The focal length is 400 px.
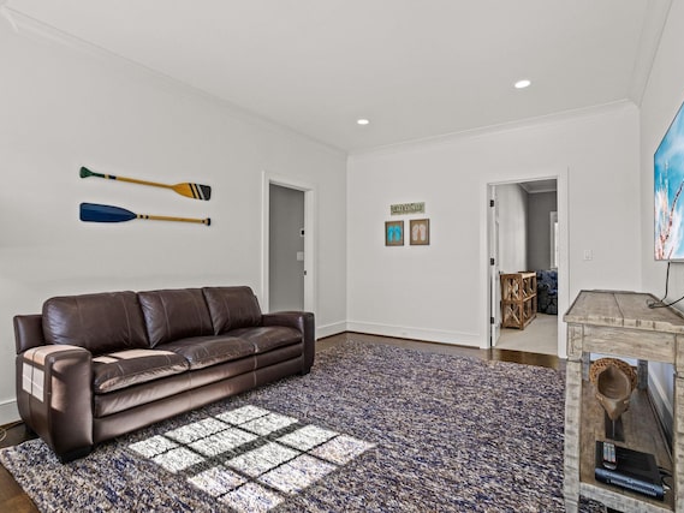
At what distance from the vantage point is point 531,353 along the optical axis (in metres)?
4.56

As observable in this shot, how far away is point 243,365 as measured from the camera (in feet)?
9.90

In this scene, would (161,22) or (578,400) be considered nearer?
(578,400)

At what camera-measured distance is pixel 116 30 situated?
2857mm

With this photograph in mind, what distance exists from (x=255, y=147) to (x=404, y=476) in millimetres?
3733

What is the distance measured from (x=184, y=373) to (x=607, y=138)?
4597mm

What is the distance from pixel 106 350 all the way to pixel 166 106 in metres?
2.23

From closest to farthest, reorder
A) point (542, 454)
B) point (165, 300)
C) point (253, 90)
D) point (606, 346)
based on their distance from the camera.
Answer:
point (606, 346) < point (542, 454) < point (165, 300) < point (253, 90)

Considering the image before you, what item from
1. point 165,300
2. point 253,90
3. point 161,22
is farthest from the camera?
point 253,90

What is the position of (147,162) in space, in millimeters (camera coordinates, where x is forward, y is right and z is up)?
(3529, -1732, 834)

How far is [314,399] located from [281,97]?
290cm

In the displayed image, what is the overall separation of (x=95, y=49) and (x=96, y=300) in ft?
6.43

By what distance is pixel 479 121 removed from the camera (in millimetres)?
4597

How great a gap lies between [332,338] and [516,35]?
4057 mm

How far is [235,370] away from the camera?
2.95 metres

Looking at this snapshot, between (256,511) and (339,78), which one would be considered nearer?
(256,511)

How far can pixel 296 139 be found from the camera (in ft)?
16.8

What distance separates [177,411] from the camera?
2588 millimetres

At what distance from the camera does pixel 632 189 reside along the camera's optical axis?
3989 millimetres

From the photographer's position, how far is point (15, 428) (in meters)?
2.61

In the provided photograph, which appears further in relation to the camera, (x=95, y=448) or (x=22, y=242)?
(x=22, y=242)

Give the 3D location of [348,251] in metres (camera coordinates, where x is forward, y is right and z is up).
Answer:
(6.05, 0.09, 0.07)

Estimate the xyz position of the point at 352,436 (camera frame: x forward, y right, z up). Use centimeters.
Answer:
(240, 7, -109)
